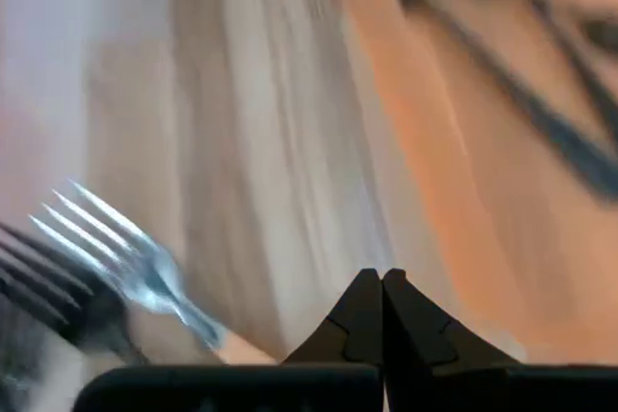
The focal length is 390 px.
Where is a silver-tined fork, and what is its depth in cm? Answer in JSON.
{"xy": [108, 242], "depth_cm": 17.0}
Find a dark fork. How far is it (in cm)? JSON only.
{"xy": [51, 285], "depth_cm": 16.3}
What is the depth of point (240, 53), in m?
0.20
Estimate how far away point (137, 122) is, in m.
0.19
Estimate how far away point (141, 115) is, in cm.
19.1
